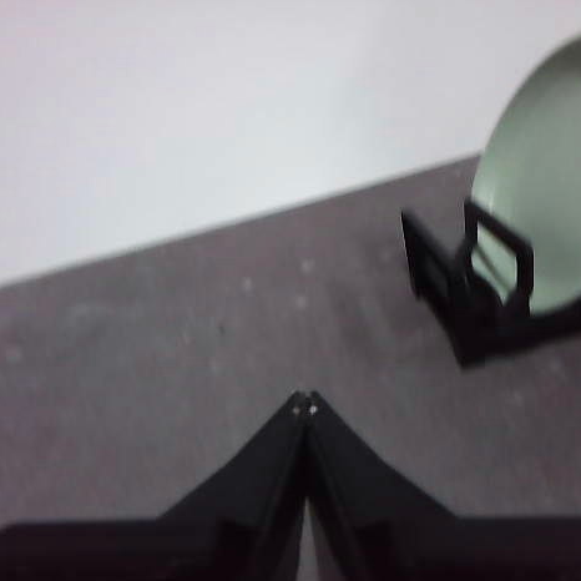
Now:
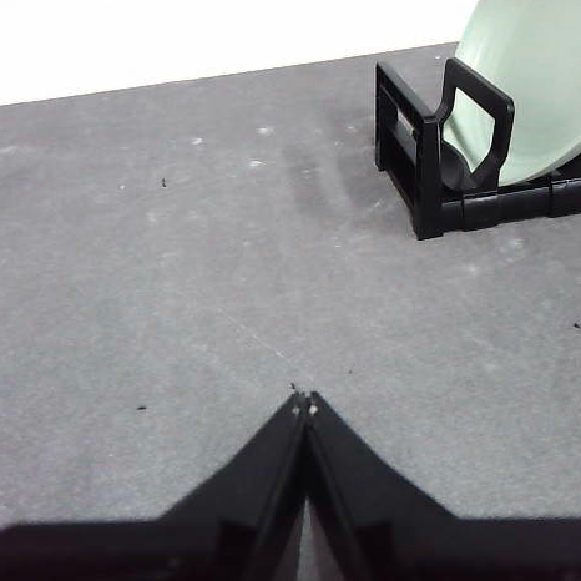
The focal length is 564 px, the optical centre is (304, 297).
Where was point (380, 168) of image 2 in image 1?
[417, 296]
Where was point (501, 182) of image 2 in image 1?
[533, 310]
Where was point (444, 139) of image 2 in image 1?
[473, 268]
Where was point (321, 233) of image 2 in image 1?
[369, 369]
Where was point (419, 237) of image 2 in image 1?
[462, 365]
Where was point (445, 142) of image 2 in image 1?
[474, 274]
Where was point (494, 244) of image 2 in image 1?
[535, 369]
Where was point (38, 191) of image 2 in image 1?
[111, 348]
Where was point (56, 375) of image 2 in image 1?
hidden
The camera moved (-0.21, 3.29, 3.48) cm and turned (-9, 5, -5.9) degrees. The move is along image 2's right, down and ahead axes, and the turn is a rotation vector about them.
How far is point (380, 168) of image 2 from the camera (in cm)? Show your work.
Same point in image 1: (417, 296)
Lens distortion: small
With the camera's turn undone = (417, 296) rotated by (9, -5, 5.9) degrees = (372, 217)
Disparity in y = 217 − 168 = 49 px
Pixels from centre = 217 − 297 = -80 px
Depth = (focal length × move down − pixels from centre × move ahead) ÷ disparity = (564 × 3.29 − (-80) × 3.48) ÷ 49 = (1855.56 − (-278.4)) ÷ 49 = 2133.96 ÷ 49 = 43.6 cm
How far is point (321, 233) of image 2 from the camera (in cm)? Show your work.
Same point in image 1: (369, 369)
Lens distortion: small
With the camera's turn undone = (369, 369) rotated by (9, -5, 5.9) degrees = (316, 284)
Disparity in y = 284 − 233 = 51 px
Pixels from centre = 284 − 297 = -13 px
Depth = (focal length × move down − pixels from centre × move ahead) ÷ disparity = (564 × 3.29 − (-13) × 3.48) ÷ 51 = (1855.56 − (-45.24)) ÷ 51 = 1900.8 ÷ 51 = 37.3 cm
